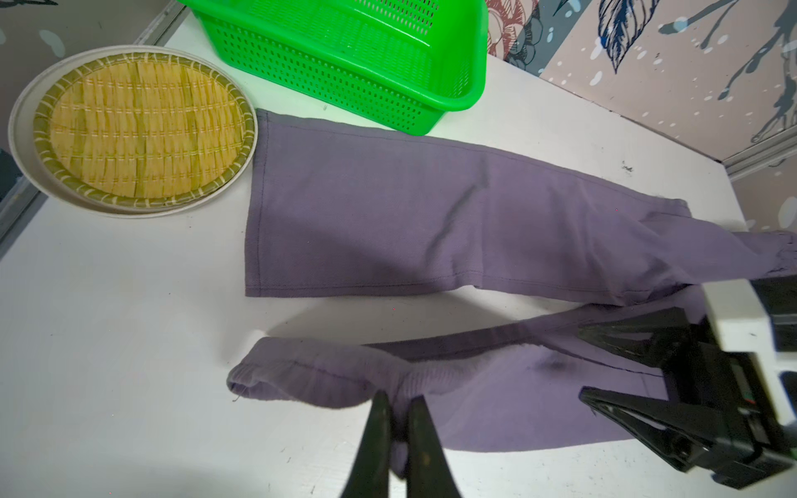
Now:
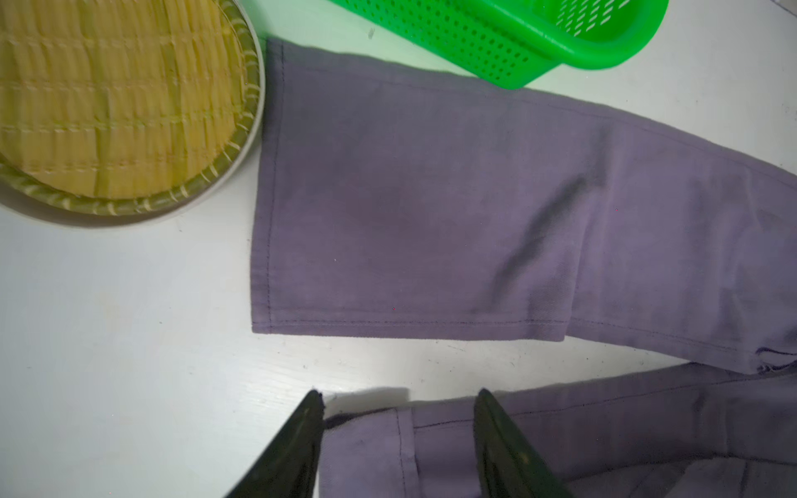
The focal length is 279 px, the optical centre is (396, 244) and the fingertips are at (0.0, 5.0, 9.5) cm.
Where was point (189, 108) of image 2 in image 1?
[204, 146]
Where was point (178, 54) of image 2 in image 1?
[198, 116]
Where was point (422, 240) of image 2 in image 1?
[370, 227]
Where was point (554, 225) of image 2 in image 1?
[460, 212]
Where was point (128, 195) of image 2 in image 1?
[158, 196]
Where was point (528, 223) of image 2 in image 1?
[444, 215]
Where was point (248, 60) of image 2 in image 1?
[246, 117]
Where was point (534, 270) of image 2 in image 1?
[451, 241]
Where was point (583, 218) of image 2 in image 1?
[479, 207]
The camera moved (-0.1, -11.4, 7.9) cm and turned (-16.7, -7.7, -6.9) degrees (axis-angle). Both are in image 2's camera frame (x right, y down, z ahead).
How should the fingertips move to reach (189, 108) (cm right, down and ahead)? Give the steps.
Match in image 1: (204, 146)
Lens distortion: small
Without the rotation = (204, 146) rotated by (16.7, 7.7, 6.9) degrees = (247, 31)
Shift in y = 31 − 108 = -77 px
Pixels from centre = 31 − 244 = -213 px
Depth = (focal length × move down − pixels from centre × move ahead) / shift = (279 × (-11.4) − (-213) × 7.9) / (-77) = (-3180.6 − (-1682.7)) / (-77) = -1497.9 / (-77) = 19.5 cm
Right of the camera ≈ -14.5 cm
Down from the camera ≈ -8.9 cm
Offset = (right, down, depth) − fingertips = (-14.5, -8.9, 19.5) − (0.0, 5.0, 9.5) = (-14.5, -13.9, 10.0) cm
Between the fingers? no
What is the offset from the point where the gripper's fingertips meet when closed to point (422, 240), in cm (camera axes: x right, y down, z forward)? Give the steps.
Match in image 1: (370, 227)
Lens distortion: small
Without the rotation = (370, 227) rotated by (16.7, 7.7, 6.9) degrees = (415, 141)
Shift in y = 141 − 240 = -99 px
Pixels from centre = 141 − 244 = -103 px
Depth = (focal length × move down − pixels from centre × move ahead) / shift = (279 × (-11.4) − (-103) × 7.9) / (-99) = (-3180.6 − (-813.7)) / (-99) = -2366.9 / (-99) = 23.9 cm
Right of the camera = (x − centre x) × depth / focal length = (422 − 396) × 23.9 / 279 = 2.2 cm
Down from the camera = (y − centre y) × depth / focal length = (240 − 244) × 23.9 / 279 = -0.3 cm
Offset = (right, down, depth) − fingertips = (2.2, -0.3, 23.9) − (0.0, 5.0, 9.5) = (2.2, -5.3, 14.4) cm
Between the fingers? no
